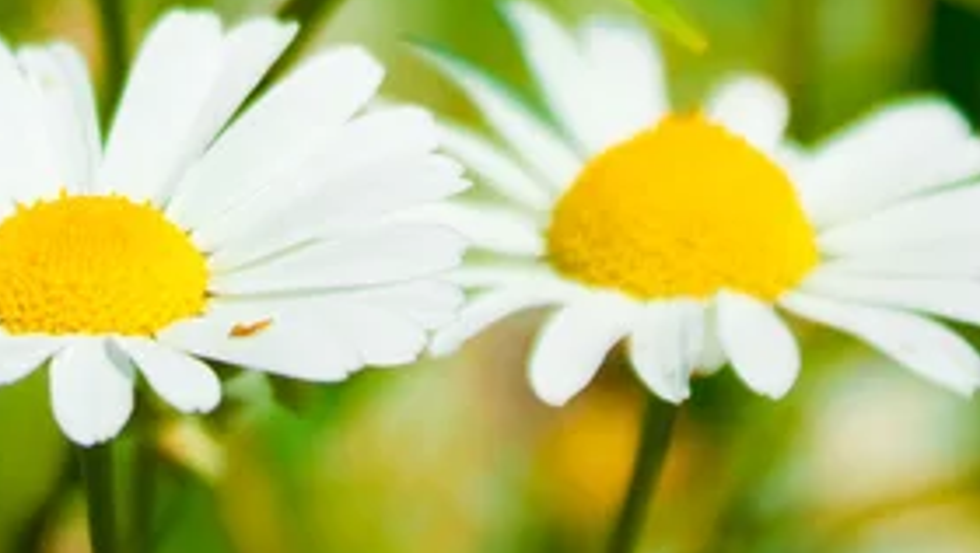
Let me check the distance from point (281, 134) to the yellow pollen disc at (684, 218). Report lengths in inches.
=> 1.1 in
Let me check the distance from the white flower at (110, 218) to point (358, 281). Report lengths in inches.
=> 0.7 in
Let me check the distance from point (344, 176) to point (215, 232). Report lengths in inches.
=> 0.4 in
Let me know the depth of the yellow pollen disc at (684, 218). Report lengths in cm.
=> 28.8 cm
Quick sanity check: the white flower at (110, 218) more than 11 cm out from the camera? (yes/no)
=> yes
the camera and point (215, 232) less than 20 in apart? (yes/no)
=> yes
